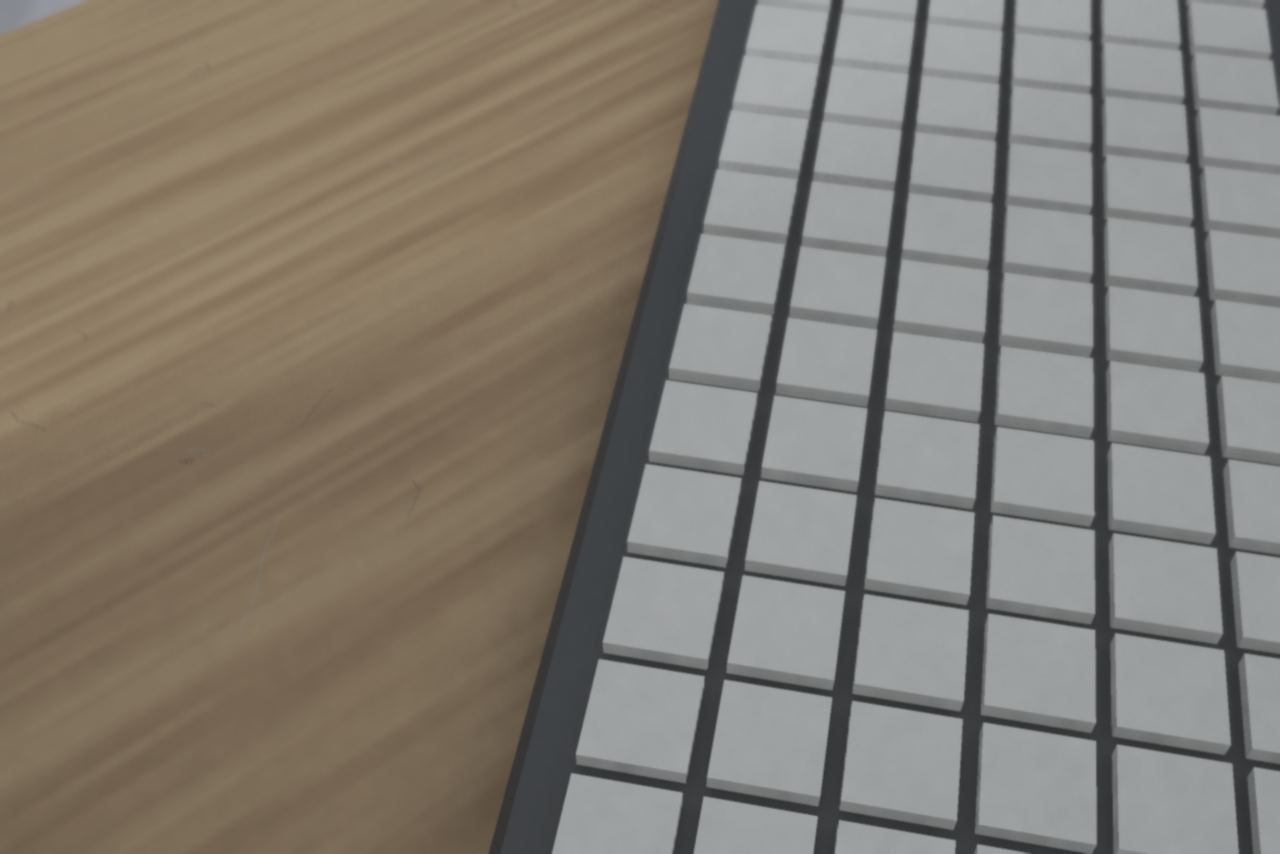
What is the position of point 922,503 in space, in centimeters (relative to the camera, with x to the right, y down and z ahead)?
(4.7, 1.3, 24.4)

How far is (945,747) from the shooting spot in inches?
8.36

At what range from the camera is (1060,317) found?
267mm

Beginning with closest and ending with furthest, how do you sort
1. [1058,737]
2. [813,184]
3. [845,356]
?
1. [1058,737]
2. [845,356]
3. [813,184]

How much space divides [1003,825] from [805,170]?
0.469 feet

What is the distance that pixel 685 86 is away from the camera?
33.8 cm

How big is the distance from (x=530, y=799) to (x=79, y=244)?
0.17 meters

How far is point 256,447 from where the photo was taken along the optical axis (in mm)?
270

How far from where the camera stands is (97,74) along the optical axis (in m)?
0.34

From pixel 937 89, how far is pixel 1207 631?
0.14 metres

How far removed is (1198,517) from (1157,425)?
1.9cm

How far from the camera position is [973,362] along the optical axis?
0.855 ft

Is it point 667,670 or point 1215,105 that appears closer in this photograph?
point 667,670

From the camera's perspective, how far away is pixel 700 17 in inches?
14.00

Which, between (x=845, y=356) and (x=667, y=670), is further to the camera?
(x=845, y=356)

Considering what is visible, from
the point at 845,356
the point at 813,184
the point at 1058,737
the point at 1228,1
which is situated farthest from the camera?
the point at 1228,1

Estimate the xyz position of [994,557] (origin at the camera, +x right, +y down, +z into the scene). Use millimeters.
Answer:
(56, 21, 234)

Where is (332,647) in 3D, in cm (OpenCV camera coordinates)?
(-5.0, 3.6, 24.3)

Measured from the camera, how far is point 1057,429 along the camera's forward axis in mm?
253

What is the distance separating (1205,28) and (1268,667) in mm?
163

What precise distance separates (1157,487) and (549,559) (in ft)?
0.33

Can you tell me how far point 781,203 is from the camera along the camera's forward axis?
28.7cm

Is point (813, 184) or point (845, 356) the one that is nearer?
point (845, 356)
